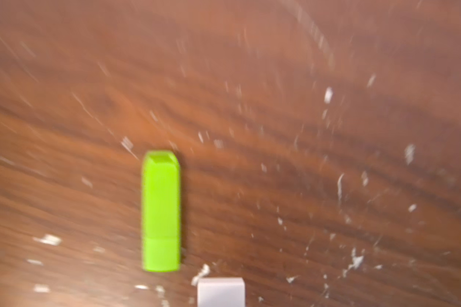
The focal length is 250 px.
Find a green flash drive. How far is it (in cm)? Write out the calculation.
Pixel: (160, 212)
Edge pixels: (141, 211), (181, 211)
Size in pixels = 181 - 141 = 40 px
True size ≈ 2.2 cm
Distance = focal length * true size / size in pixels = 250 * 2.2 / 40 = 13.8 cm
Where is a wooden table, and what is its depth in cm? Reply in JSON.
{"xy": [343, 79], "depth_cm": 15.8}
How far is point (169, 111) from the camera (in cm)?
15.0
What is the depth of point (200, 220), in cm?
14.4
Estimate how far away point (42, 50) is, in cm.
15.0
